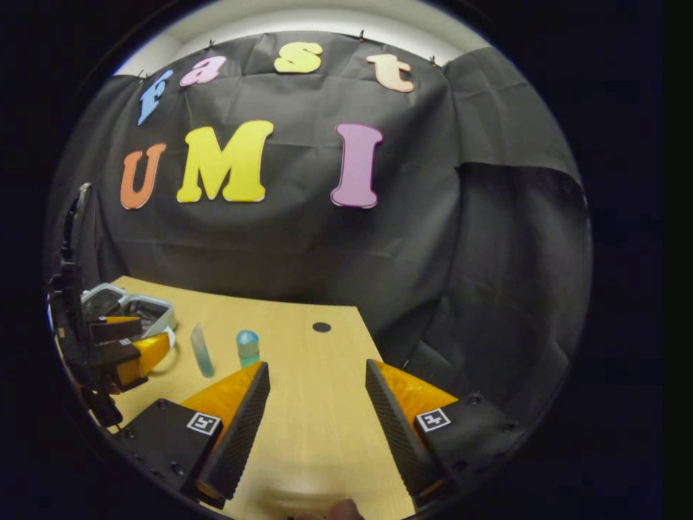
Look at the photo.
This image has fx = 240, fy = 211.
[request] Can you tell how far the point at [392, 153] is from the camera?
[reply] 27.6 inches
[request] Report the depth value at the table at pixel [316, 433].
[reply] 10.7 inches
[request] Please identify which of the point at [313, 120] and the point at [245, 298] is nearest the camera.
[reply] the point at [313, 120]
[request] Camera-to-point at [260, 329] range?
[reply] 22.5 inches
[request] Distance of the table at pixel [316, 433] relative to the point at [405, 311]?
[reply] 28.1 inches
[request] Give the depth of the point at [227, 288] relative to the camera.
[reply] 28.8 inches
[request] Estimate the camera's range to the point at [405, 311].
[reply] 36.1 inches
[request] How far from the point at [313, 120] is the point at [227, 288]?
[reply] 28.8 inches
